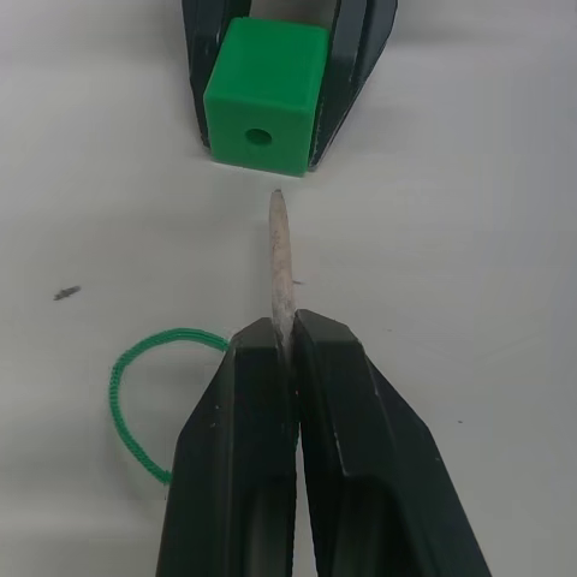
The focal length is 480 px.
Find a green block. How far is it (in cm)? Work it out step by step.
Location: (262, 90)
Endpoints: (208, 84), (316, 103)
Span in pixels = sqrt((316 - 208)^2 + (103 - 84)^2) = 110 px
Physical span: about 2.9 cm
Distance from the camera = focal length * physical span / span in pixels = 480 * 2.9 / 110 = 12.7 cm
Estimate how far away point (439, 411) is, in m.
0.115
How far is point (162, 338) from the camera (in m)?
0.124
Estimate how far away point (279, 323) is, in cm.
10.3
